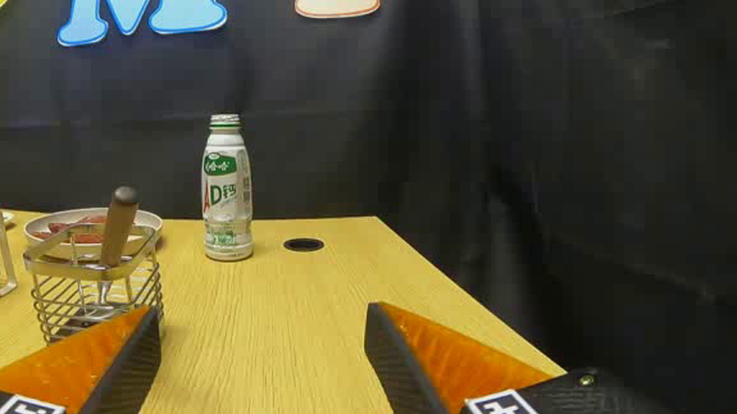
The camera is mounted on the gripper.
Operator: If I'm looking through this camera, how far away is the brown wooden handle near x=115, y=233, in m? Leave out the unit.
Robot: 0.195
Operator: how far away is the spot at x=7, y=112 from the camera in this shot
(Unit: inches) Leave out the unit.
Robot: 22.9
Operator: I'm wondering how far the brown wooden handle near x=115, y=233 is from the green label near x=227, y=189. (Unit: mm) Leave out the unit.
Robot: 299
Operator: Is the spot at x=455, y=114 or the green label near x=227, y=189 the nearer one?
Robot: green label near x=227, y=189
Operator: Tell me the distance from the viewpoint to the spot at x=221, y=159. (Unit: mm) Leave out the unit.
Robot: 481
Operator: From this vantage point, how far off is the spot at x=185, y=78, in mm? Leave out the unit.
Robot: 678
